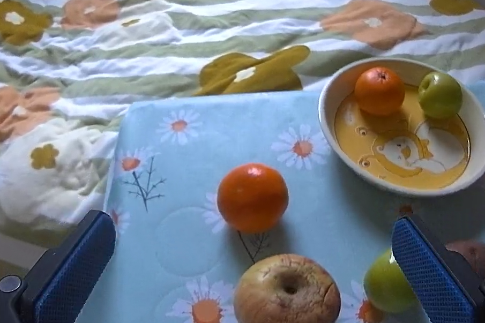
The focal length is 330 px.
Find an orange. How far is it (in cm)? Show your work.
Pixel: (252, 199)
Opposite edges: (217, 197), (288, 197)
Apparent size = 288 − 217 = 71 px
Actual size ≈ 5.9 cm
Distance = focal length × actual size / apparent size = 330 × 5.9 / 71 = 27.4 cm
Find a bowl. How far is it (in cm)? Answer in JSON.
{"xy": [338, 88], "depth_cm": 37.1}
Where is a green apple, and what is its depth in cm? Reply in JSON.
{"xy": [440, 92], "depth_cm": 32.2}
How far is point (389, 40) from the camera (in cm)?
77.7
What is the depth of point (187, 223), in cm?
29.4
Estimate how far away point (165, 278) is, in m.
0.255
